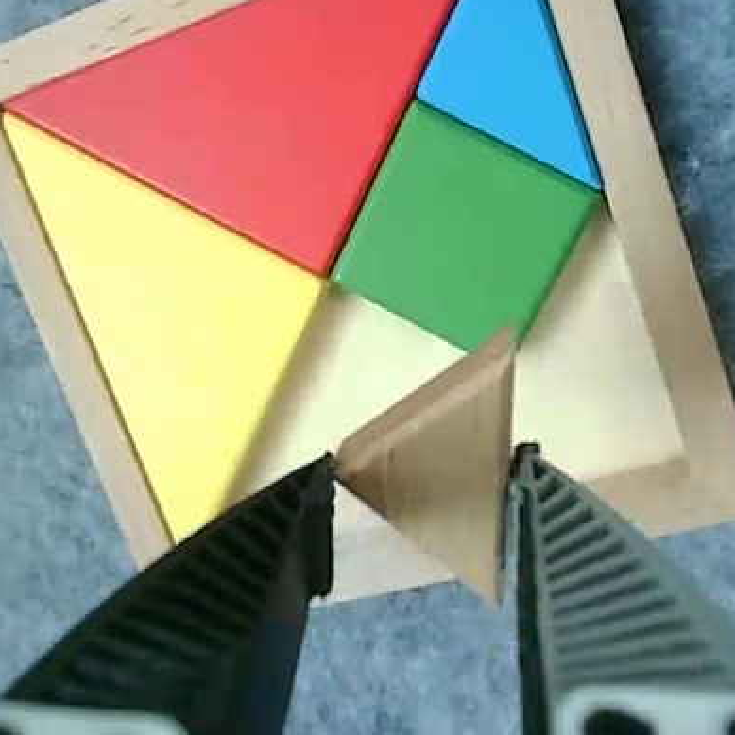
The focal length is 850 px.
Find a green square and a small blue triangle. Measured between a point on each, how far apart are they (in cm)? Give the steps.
Green square: at (465, 233), depth ≈ 14.5 cm
Small blue triangle: at (494, 74), depth ≈ 13.7 cm
Difference across the image ≈ 2.5 cm
Depth difference = 14.5 - 13.7 = 0.8 cm
Distance = sqrt(difference across the image^2 + depth difference^2) = sqrt(2.5^2 + 0.8^2) = 2.6 cm
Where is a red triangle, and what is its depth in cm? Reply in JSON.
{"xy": [259, 112], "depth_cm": 14.6}
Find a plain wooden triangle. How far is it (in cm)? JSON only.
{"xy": [444, 450], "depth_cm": 11.4}
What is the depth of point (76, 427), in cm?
18.7
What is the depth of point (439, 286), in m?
0.149
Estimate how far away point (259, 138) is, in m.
0.148
